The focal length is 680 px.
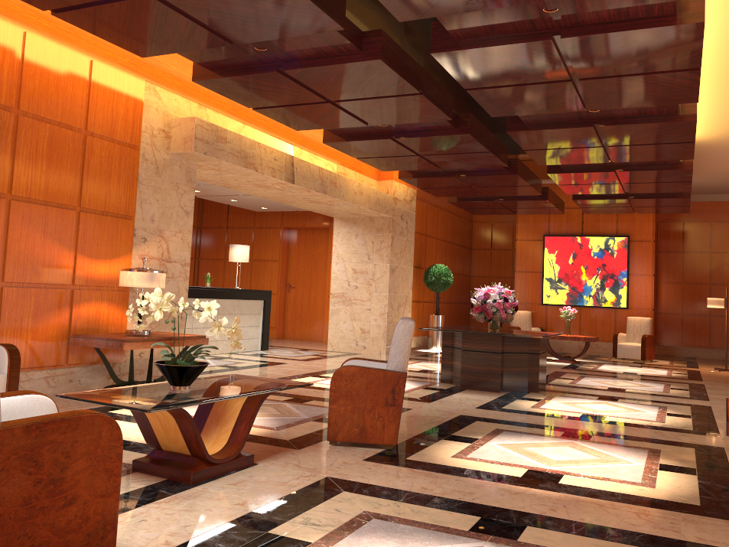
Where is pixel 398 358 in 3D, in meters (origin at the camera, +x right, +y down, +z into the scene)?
(0.25, 0.64, 5.13)

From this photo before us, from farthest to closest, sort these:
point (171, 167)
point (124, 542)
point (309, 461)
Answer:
point (171, 167)
point (309, 461)
point (124, 542)

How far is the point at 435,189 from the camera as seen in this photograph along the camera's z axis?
13223mm

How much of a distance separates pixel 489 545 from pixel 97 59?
245 inches

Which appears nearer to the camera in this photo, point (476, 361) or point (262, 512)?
point (262, 512)

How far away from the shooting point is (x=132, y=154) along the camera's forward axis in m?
7.53

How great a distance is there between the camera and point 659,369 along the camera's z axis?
1330 cm

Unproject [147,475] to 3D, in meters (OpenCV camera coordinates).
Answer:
(-1.28, 1.19, 4.05)

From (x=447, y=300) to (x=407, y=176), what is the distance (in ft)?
21.2

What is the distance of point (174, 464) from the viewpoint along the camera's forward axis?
4.06 meters

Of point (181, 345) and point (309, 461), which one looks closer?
point (309, 461)

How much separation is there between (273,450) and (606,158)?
709cm

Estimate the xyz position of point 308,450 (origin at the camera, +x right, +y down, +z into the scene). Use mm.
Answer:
(-398, 1262, 4886)

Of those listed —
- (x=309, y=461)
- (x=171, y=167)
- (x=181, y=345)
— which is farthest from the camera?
(x=171, y=167)

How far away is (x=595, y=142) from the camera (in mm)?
8861

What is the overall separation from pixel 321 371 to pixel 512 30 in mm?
5886

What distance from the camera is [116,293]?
7408mm

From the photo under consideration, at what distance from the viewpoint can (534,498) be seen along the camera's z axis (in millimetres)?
3990

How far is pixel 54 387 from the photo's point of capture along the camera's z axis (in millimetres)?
6781

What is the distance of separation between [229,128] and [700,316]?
1357 centimetres

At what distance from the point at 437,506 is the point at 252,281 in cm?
1312

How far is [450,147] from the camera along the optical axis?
31.2ft

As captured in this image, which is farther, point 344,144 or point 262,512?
point 344,144
